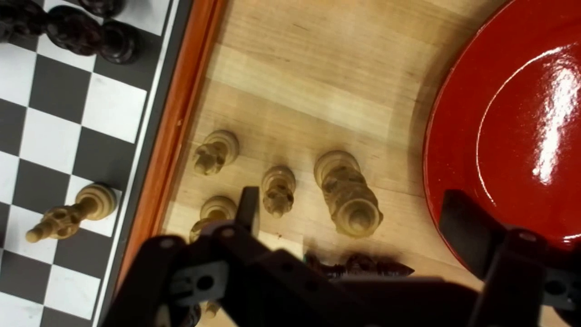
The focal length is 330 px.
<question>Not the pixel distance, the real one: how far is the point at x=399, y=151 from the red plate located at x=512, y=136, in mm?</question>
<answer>Approximately 84 millimeters.</answer>
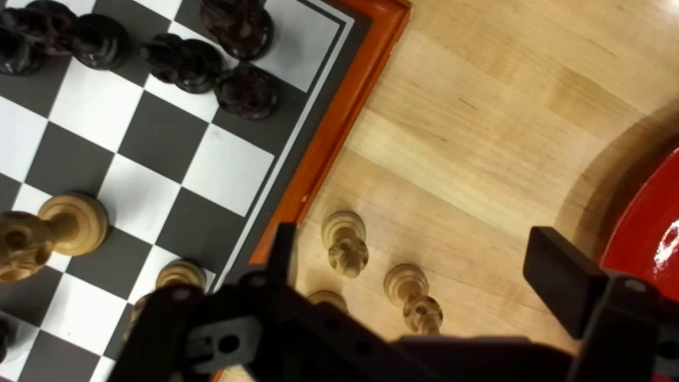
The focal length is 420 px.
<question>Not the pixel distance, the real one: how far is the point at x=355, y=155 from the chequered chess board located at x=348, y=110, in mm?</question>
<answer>Approximately 31 millimeters.</answer>
